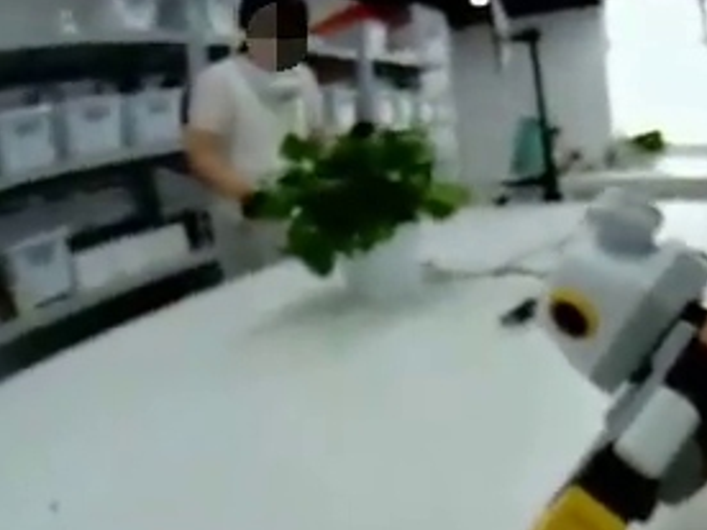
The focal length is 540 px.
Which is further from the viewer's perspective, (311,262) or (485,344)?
(311,262)

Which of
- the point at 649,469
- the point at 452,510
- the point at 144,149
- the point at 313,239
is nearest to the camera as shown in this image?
the point at 649,469

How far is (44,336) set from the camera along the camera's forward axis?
94.13 inches

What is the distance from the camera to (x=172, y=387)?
2.333ft

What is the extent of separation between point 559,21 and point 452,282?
5087 mm

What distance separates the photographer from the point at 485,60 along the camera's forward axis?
205.76 inches

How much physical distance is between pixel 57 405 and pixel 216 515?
0.472m

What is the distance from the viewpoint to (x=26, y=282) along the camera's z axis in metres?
2.049

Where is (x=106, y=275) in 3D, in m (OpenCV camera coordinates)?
(-1.195, 0.014, 2.443)

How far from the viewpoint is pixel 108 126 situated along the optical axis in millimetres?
2155

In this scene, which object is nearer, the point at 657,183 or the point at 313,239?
the point at 313,239

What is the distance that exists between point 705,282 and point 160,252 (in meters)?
2.747

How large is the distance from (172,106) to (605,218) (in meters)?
2.443

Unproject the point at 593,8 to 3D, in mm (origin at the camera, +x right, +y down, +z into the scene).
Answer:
(2262, -2695, 4735)

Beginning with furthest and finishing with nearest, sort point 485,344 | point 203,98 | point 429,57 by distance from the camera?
point 429,57 → point 203,98 → point 485,344

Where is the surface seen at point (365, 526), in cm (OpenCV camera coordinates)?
(0.3, 18.2, 35.2)

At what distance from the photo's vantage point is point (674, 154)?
4439mm

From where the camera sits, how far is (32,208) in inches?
94.43

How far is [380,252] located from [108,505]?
599 millimetres

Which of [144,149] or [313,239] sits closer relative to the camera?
[313,239]

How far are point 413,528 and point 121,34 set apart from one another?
245.3cm

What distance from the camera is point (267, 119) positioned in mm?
1642

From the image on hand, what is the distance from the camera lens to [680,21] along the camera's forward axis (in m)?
4.257
